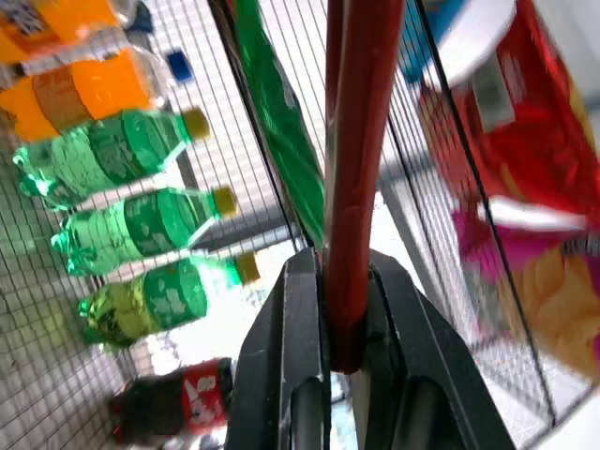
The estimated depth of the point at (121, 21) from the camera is 0.330 m.
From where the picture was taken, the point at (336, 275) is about 0.064 m away.
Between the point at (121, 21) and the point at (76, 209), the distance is 0.175 m.
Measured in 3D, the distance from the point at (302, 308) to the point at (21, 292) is 0.273 m.
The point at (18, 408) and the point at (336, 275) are 0.255 m apart.
